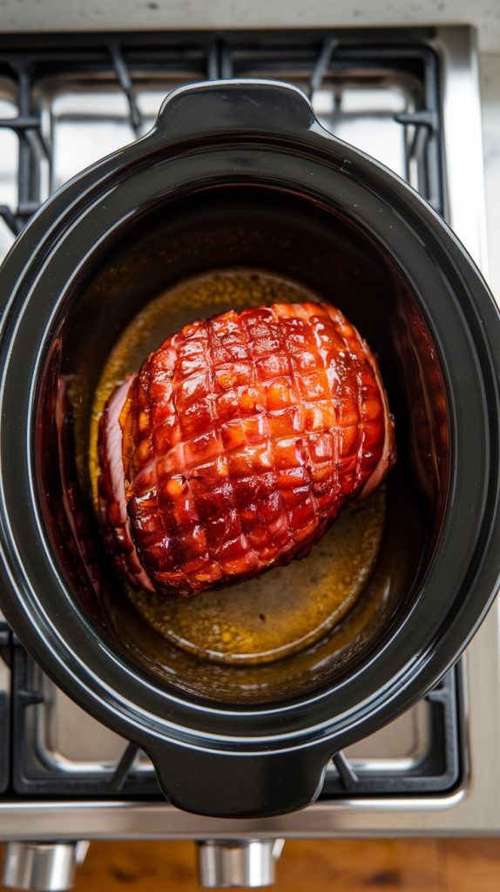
Question: What's your best estimate of how long the crock pot handle seen at (239, 780) is, in mm? Tell me briefly.
Answer: Maybe 86 millimetres.

Question: the depth at the glazed ham seen at (240, 445), in mm? Tell me briefly.
Answer: Maybe 629 millimetres.

Question: Now determine: the crock pot handle seen at (239, 780) or the oval crock interior, which is farther from the camera? Tell me briefly.
Answer: Farther: the oval crock interior

Question: width of the oval crock interior, in mm? Tell me briefly.
Answer: 245 millimetres or so.

Question: How broad is the glazed ham seen at (240, 445), in mm? Tell me briefly.
Answer: It measures about 145 millimetres.

Question: How far is the glazed ham seen at (240, 445) away from the oval crock interior seen at (402, 375), in mm? Tell me briefly.
Answer: The distance is about 115 millimetres.

